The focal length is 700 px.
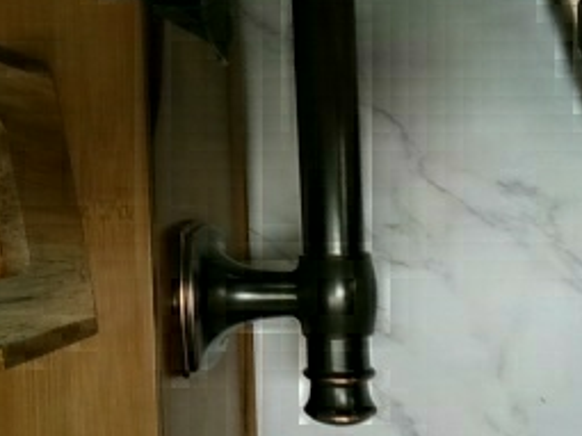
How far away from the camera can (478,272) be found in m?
0.307

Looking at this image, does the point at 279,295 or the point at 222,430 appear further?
the point at 222,430

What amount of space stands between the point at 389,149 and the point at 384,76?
32 millimetres

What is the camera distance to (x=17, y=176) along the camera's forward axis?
17.3 centimetres

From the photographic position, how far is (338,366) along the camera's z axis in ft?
0.770

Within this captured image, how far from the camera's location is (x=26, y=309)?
16.6 cm

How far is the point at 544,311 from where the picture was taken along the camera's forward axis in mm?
303

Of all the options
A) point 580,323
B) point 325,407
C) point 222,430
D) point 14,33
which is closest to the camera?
point 14,33

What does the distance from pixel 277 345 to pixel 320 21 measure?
0.154 m

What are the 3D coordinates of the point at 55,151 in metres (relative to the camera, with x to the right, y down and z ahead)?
(-0.065, -0.018, 0.194)

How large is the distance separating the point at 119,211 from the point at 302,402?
15.8 centimetres

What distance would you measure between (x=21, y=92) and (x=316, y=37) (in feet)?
0.316

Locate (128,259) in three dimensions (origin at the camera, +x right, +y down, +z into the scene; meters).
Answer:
(-0.046, 0.012, 0.199)

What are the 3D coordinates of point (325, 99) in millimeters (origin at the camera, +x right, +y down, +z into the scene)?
(11, -39, 231)

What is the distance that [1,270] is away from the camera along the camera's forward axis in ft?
0.524

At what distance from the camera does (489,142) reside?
305mm

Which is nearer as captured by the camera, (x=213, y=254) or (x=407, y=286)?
(x=213, y=254)

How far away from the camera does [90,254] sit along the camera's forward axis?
0.657ft

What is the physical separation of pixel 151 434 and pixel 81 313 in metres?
0.040

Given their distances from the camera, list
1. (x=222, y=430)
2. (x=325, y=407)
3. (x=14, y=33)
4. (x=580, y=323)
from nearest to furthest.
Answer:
(x=14, y=33), (x=325, y=407), (x=222, y=430), (x=580, y=323)

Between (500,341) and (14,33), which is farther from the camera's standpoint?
(500,341)

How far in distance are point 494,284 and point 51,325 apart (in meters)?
0.197

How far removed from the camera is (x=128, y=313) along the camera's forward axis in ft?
0.654
